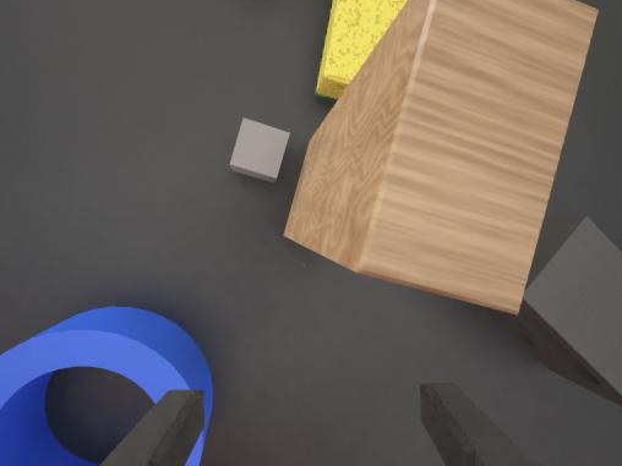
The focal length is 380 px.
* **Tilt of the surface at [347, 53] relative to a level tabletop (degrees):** 0
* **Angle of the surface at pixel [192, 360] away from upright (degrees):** 0
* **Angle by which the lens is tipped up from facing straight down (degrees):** 9
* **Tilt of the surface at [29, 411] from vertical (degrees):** 0
